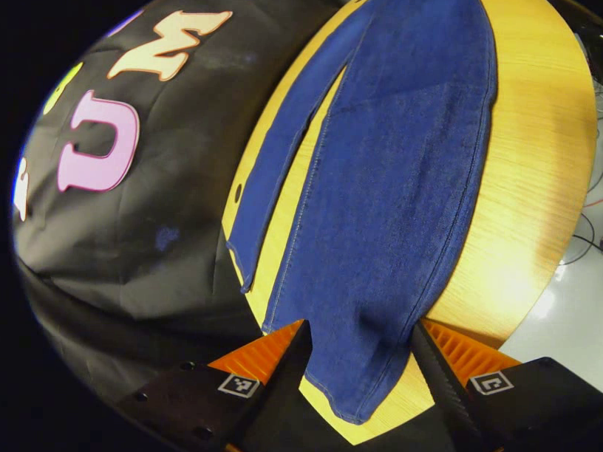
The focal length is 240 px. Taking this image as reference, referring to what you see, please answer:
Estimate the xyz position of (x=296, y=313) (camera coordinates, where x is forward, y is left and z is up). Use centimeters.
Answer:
(25.1, 1.0, -11.1)

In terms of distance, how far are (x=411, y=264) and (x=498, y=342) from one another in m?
0.080

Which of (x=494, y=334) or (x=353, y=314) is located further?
(x=353, y=314)

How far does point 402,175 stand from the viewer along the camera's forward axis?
0.512 feet

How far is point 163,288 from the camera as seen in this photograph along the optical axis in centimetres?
64.7

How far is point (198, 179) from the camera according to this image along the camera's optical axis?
0.612m

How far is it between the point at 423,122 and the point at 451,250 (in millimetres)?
110

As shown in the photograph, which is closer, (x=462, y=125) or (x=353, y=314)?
(x=462, y=125)

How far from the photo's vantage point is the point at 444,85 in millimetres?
127

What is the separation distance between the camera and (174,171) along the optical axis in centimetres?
56.1

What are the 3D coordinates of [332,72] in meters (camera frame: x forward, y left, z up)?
(0.282, -0.029, 0.258)

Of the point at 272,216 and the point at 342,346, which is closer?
the point at 342,346

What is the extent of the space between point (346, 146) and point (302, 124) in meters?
0.132

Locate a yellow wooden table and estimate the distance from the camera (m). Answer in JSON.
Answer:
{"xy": [539, 142], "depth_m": 0.071}

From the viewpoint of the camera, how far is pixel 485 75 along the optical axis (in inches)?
3.71

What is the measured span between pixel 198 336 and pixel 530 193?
84.5 cm

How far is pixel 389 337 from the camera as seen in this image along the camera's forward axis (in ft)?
0.466

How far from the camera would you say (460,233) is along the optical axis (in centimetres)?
11.2
